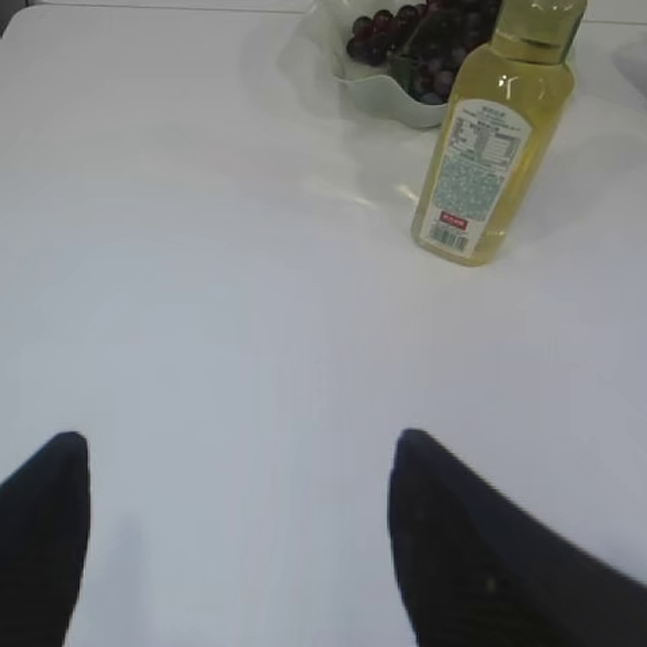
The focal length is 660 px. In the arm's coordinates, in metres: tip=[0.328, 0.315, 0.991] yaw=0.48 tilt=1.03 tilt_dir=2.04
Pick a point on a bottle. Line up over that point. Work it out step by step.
Bottle: pixel (512, 90)
Going straight down, the gripper lands: below the image
Offset right in the image ~ 0.144 m
Offset up in the image ~ 0.251 m
Image right, in the arm's axes = (cos(yaw), sin(yaw)) = (cos(0.48), sin(0.48)) = (0.887, 0.462)
Image up, in the arm's axes = (-sin(yaw), cos(yaw)) = (-0.462, 0.887)
Move = offset right * image right + offset up * image up = 0.144 * (0.887, 0.462) + 0.251 * (-0.462, 0.887) = (0.012, 0.289) m
New position = tip + move = (0.328, 0.315) + (0.012, 0.289) = (0.340, 0.604) m
Distance to move = sqrt(0.012**2 + 0.289**2) = 0.289 m
Lined up before the move (within 0.02 m)? 0.289 >= 0.02, so no
